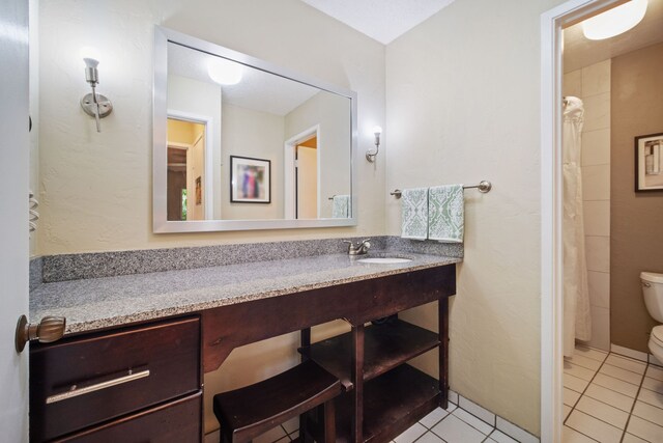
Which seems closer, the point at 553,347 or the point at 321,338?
the point at 553,347

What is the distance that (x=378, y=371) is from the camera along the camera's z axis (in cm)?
131

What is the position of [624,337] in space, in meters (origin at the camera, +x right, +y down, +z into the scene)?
(2.29, 0.91, 2.19)

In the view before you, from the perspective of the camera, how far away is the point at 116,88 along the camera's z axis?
1.13 meters

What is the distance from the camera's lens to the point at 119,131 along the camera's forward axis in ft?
3.75

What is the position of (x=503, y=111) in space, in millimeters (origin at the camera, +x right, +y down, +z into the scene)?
(895, -570, 1449)

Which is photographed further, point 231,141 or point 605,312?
point 605,312

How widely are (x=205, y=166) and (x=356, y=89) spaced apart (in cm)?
115

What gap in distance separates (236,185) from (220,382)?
3.16ft

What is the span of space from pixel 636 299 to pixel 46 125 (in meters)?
3.68

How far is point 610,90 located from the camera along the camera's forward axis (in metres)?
2.23

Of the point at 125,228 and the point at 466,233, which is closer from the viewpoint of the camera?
the point at 125,228

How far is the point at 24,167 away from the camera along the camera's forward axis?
535 mm

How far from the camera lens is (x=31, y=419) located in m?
0.60

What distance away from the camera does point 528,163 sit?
136cm

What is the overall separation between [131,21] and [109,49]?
159mm

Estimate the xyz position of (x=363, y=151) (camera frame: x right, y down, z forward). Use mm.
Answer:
(219, -481, 1937)

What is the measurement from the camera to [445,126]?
66.9 inches

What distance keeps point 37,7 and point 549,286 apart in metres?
2.35

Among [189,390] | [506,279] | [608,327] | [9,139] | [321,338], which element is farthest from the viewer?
[608,327]

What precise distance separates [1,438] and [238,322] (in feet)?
1.69

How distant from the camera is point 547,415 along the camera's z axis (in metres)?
1.29

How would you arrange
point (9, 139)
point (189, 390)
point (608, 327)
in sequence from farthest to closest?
point (608, 327), point (189, 390), point (9, 139)
